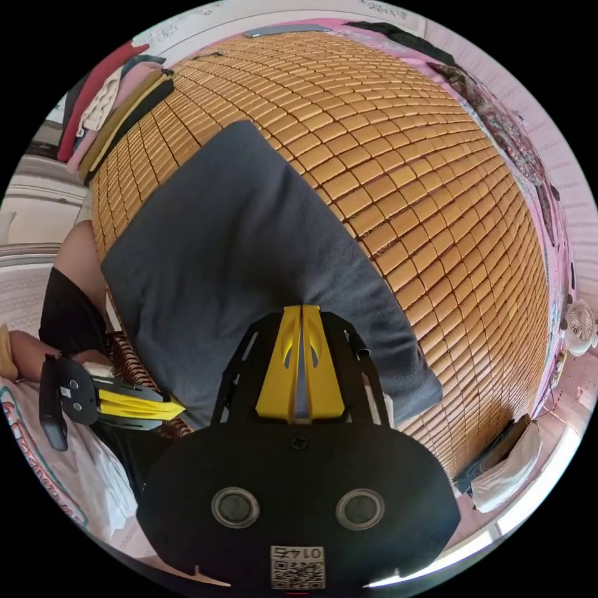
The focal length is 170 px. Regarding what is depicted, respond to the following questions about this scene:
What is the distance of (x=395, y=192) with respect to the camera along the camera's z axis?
11.2 cm

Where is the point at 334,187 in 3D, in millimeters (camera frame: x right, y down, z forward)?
(26, -91, 115)

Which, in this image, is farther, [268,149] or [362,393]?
[268,149]

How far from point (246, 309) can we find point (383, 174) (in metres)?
0.158

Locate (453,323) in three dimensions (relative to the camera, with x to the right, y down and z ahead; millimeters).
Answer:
(141, 17, 122)

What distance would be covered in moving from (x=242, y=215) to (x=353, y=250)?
8.8cm

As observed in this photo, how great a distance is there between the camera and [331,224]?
4.60 inches

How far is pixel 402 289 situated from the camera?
0.122 m

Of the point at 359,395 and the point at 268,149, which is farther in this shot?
the point at 268,149

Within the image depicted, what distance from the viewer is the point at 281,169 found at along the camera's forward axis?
11.4 cm

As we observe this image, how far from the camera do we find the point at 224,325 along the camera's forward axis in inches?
5.17

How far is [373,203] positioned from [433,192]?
0.067 metres

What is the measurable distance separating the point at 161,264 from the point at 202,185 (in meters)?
0.081

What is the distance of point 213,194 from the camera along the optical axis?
0.119 metres

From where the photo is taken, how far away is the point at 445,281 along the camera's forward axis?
0.390 feet

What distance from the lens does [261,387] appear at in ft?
0.213

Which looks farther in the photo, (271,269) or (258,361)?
(271,269)

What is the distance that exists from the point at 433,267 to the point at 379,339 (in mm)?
77

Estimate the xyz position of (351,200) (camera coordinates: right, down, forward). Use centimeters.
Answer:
(4.0, -8.0, 11.6)

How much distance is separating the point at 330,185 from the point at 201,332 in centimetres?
16.1

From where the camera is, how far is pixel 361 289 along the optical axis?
12.2 cm
